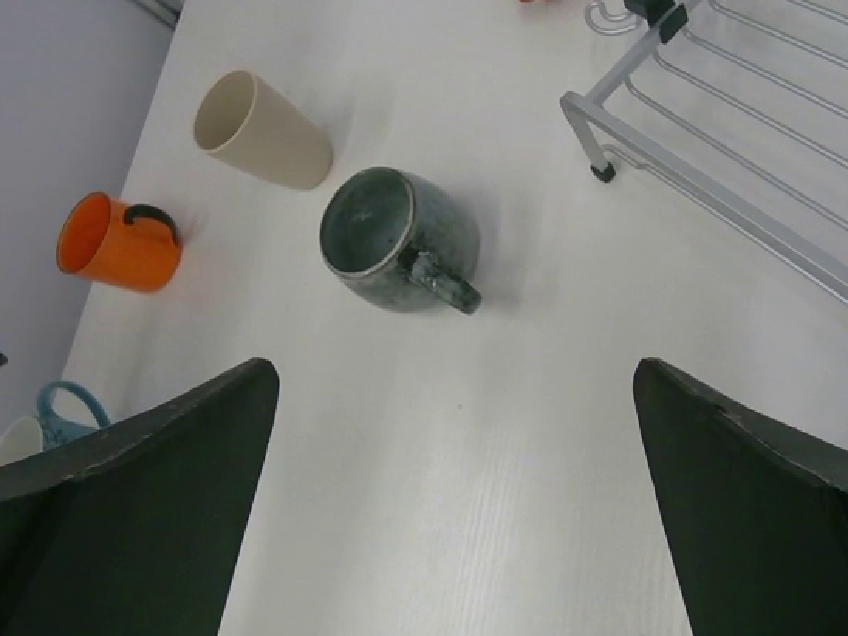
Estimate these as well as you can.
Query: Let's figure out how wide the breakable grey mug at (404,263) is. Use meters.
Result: Close to 0.110m.
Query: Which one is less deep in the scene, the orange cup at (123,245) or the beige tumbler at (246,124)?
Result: The beige tumbler, it seems.
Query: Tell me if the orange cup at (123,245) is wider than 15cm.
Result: No
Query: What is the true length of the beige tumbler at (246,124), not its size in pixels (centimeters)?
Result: Around 12.1cm, longest side.
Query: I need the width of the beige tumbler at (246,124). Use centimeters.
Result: Best guess: 6.8cm.
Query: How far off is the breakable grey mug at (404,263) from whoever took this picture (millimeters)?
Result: Close to 389mm.
